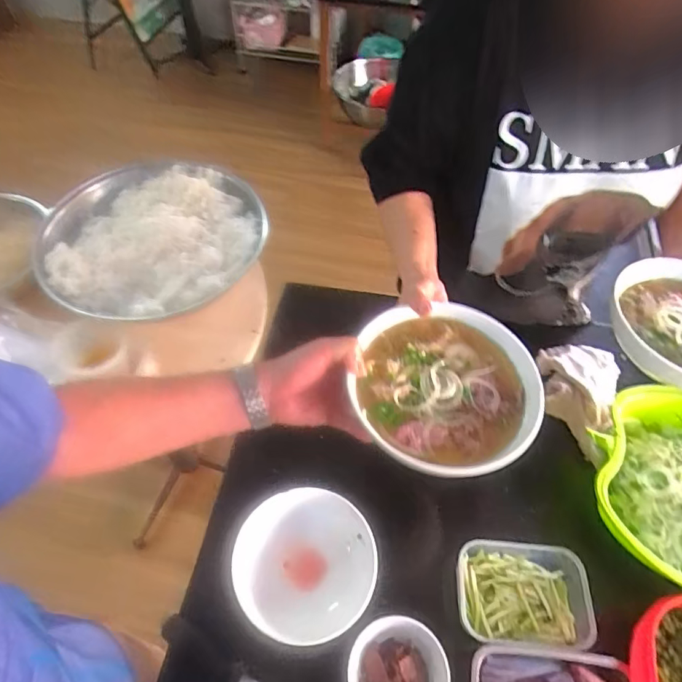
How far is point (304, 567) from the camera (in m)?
0.554
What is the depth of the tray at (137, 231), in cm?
78.7
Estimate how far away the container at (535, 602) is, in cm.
57.5
